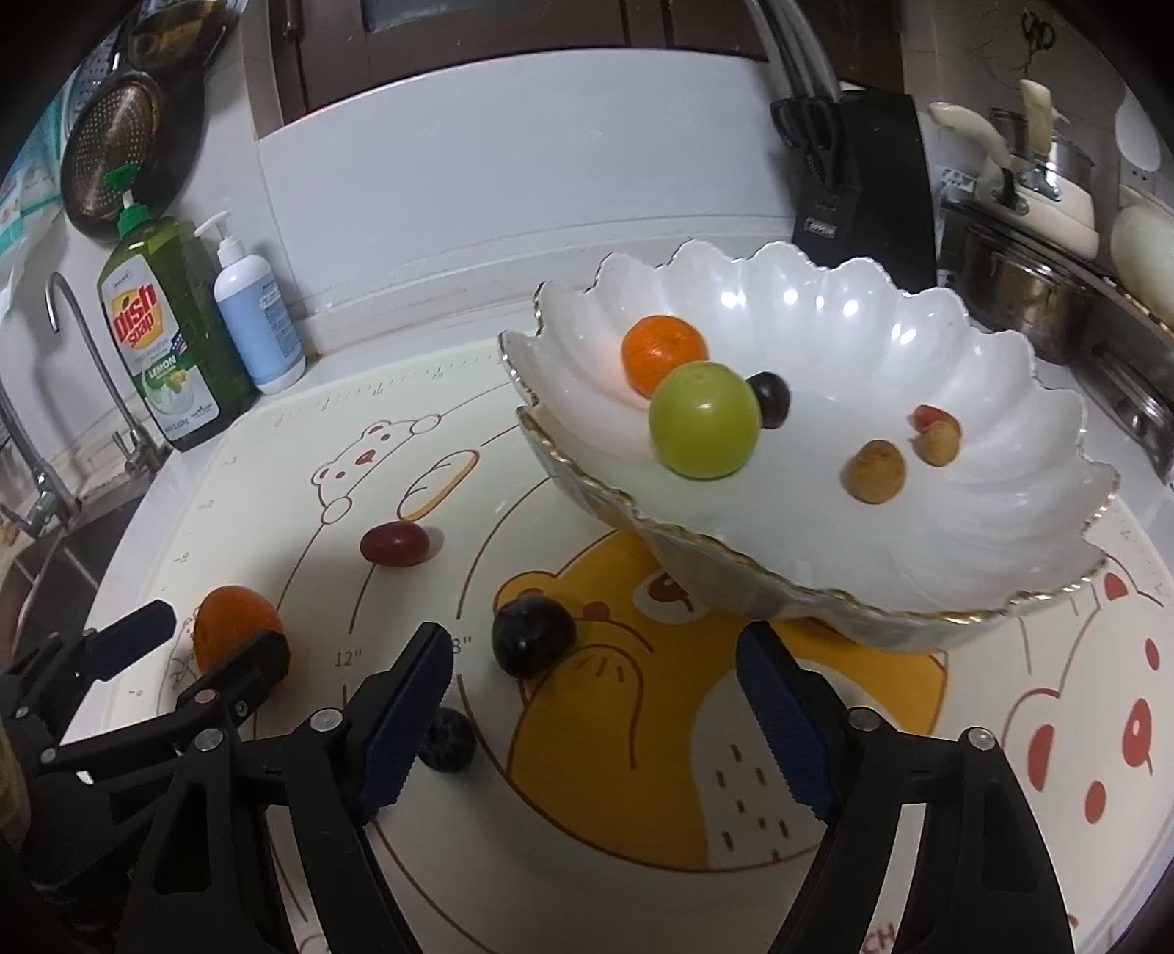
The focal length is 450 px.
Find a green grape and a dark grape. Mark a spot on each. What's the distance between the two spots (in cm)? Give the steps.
Green grape: pixel (705, 423), depth: about 17.1 cm
Dark grape: pixel (533, 635), depth: about 13.8 cm
Offset in the image plane: about 9.7 cm
Depth offset = 17.1 - 13.8 = 3.3 cm
Distance = sqrt(offset in the image plane^2 + depth offset^2) = sqrt(9.7^2 + 3.3^2) = 10.2 cm
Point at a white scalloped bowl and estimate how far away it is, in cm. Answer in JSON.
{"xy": [954, 412], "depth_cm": 20.1}
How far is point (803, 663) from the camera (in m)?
0.140
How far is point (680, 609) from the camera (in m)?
0.162
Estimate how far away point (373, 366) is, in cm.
34.4
